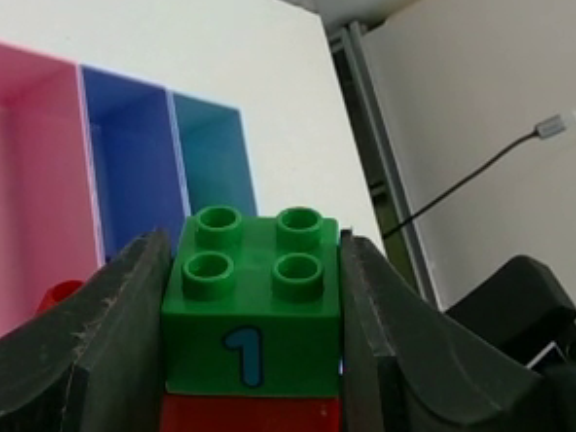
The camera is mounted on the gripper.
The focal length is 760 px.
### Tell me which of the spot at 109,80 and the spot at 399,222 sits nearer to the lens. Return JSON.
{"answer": "spot at 109,80"}

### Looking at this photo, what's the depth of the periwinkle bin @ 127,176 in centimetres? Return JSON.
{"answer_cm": 52.6}

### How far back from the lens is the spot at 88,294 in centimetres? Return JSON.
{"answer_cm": 11.0}

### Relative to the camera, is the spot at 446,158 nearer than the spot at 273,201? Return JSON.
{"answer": false}

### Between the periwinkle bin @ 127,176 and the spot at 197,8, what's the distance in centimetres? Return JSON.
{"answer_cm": 23.7}

